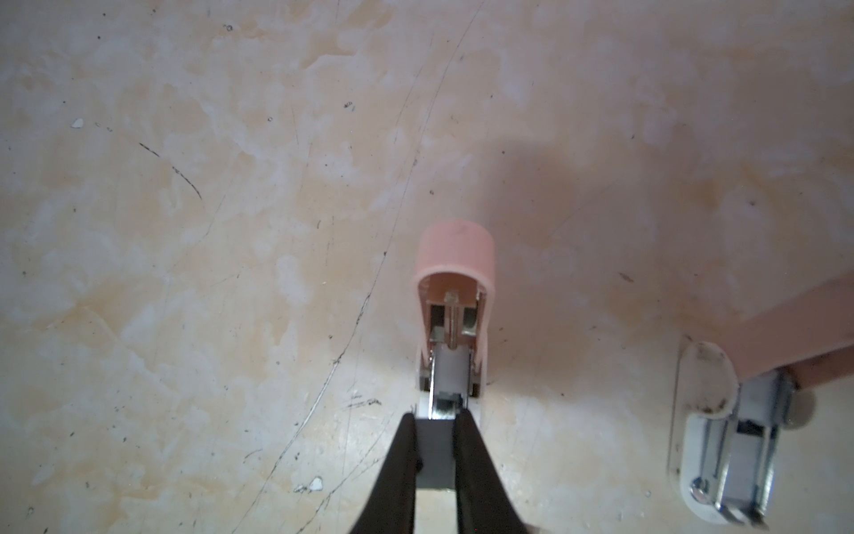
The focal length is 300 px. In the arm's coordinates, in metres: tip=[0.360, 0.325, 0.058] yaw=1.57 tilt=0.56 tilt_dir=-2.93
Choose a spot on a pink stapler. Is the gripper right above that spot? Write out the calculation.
Pink stapler: at (455, 258)
Where the gripper would land: (429, 432)
Gap right in the picture ~ 0.010 m
Gap up in the picture ~ 0.050 m
Picture right, in the arm's axes = (cos(yaw), sin(yaw)) = (cos(1.57), sin(1.57)) = (0.001, 1.000)
Picture up, in the arm's axes = (-sin(yaw), cos(yaw)) = (-1.000, 0.001)
Move = gap right * picture right + gap up * picture up = 0.010 * (0.001, 1.000) + 0.050 * (-1.000, 0.001) = (-0.050, 0.010) m
New position = tip + move = (0.360, 0.325) + (-0.050, 0.010) = (0.310, 0.335) m
Distance to move = sqrt((-0.050)**2 + 0.010**2) = 0.051 m
Lined up (within 0.02 m)? 0.051 >= 0.02, so no
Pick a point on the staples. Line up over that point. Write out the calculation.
Staples: at (450, 374)
Where the gripper would land: (429, 432)
Gap right in the picture ~ 0.006 m
Gap up in the picture ~ 0.011 m
Picture right, in the arm's axes = (cos(yaw), sin(yaw)) = (cos(1.57), sin(1.57)) = (0.001, 1.000)
Picture up, in the arm's axes = (-sin(yaw), cos(yaw)) = (-1.000, 0.001)
Move = gap right * picture right + gap up * picture up = 0.006 * (0.001, 1.000) + 0.011 * (-1.000, 0.001) = (-0.011, 0.006) m
New position = tip + move = (0.360, 0.325) + (-0.011, 0.006) = (0.349, 0.331) m
Distance to move = sqrt((-0.011)**2 + 0.006**2) = 0.013 m
Lined up already (within 0.02 m)? 0.013 < 0.02, so yes
